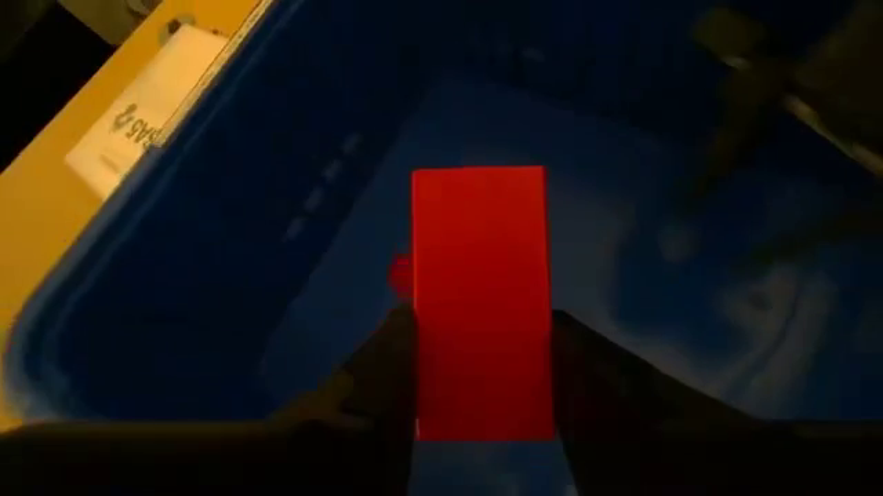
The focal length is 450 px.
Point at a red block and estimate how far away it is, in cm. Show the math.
Position in the image: (479, 262)
Opposite edges: (477, 167), (487, 439)
Size in the image = √((487 − 477)² + (439 − 167)²) = 272 px
Actual size ≈ 6.2 cm
Depth = focal length × actual size / size in the image = 450 × 6.2 / 272 = 10.3 cm
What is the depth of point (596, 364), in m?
0.077
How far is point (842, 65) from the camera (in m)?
0.200
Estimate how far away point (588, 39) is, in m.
0.361
